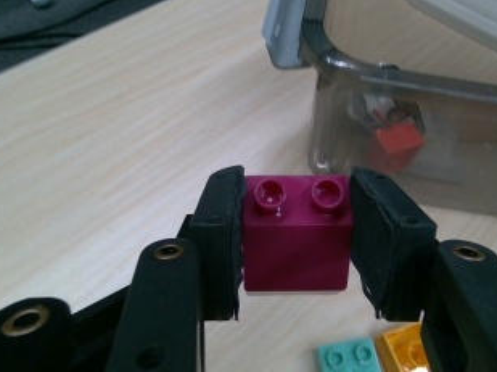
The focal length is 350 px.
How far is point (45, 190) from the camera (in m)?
0.260
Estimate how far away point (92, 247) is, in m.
0.239
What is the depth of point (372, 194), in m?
0.089
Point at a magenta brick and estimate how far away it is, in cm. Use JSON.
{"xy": [296, 206], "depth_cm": 10.4}
